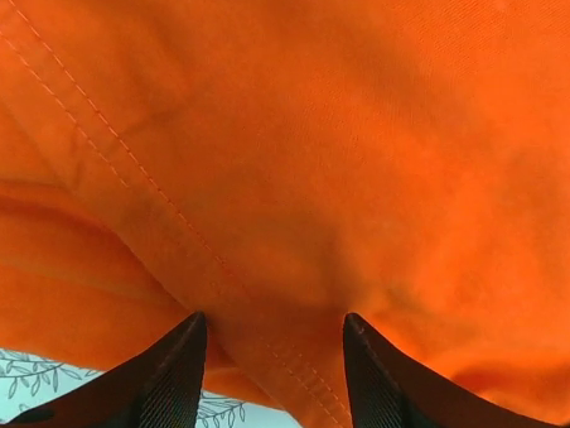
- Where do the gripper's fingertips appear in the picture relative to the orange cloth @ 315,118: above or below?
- Below.
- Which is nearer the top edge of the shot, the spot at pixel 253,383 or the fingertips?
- The fingertips.
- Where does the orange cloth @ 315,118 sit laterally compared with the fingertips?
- Right by 1.0 cm.
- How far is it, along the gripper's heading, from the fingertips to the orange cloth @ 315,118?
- 2.2 cm.
